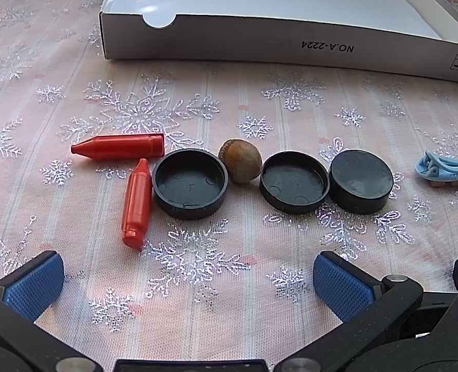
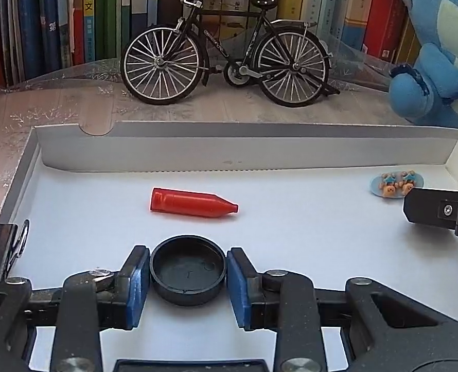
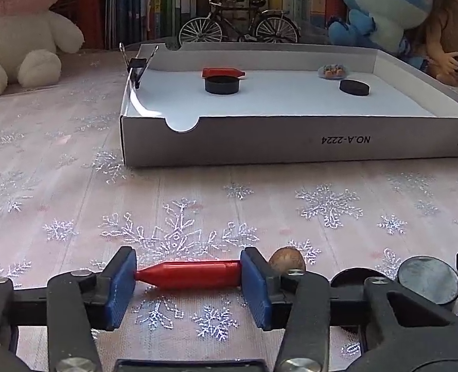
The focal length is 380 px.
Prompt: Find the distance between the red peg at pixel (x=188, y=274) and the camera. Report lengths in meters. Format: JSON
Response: {"value_m": 0.155}

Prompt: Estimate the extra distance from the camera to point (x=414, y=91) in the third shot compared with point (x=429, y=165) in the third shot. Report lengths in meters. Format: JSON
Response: {"value_m": 0.114}

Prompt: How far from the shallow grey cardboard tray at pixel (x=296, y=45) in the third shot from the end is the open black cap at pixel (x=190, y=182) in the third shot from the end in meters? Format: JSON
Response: {"value_m": 0.124}

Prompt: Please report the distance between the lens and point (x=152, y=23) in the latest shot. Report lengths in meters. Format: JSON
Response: {"value_m": 0.518}

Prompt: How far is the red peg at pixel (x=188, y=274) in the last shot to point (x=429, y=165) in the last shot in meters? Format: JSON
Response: {"value_m": 0.210}

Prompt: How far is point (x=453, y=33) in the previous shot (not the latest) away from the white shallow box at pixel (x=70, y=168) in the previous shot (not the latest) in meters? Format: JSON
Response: {"value_m": 0.287}

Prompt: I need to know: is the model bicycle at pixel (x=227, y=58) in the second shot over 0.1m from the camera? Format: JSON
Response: {"value": true}

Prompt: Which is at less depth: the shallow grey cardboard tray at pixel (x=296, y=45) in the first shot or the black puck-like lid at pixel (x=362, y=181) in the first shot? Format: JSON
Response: {"value": "black puck-like lid"}

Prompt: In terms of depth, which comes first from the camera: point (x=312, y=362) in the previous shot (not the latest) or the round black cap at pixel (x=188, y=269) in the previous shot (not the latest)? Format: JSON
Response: {"value": "point (x=312, y=362) in the previous shot (not the latest)"}

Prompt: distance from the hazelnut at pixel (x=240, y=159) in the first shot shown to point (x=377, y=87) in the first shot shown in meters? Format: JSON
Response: {"value_m": 0.132}

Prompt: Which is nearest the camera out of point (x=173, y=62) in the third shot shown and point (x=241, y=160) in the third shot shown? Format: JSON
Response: {"value": "point (x=241, y=160) in the third shot shown"}

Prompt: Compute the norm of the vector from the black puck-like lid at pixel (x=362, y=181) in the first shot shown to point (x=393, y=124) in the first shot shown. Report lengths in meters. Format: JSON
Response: {"value_m": 0.070}

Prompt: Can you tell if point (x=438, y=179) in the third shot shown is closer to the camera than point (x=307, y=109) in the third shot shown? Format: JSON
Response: {"value": true}

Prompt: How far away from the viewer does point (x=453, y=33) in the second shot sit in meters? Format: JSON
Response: {"value_m": 0.239}

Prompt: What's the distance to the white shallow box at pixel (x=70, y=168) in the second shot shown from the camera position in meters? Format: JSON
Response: {"value_m": 0.212}

